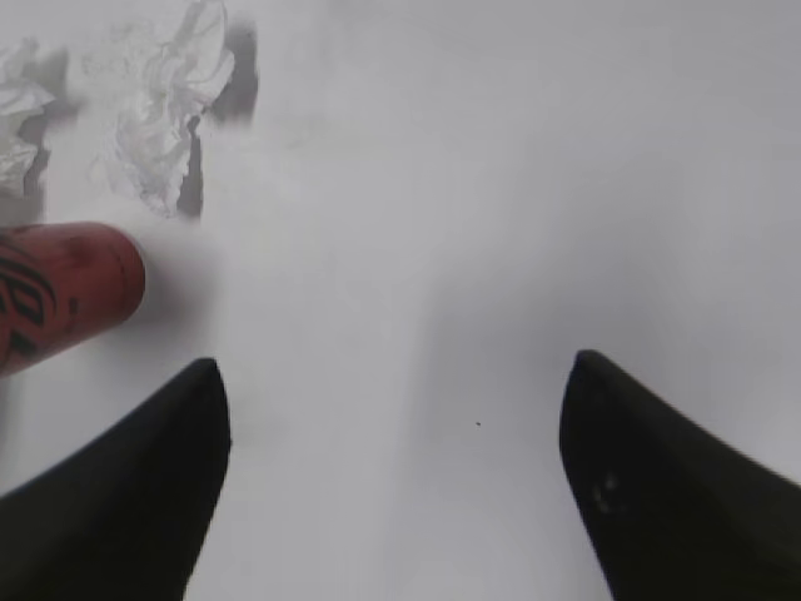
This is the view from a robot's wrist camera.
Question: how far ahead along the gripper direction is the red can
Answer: 0.122 meters.

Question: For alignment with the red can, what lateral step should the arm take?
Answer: 0.124 meters to the left.

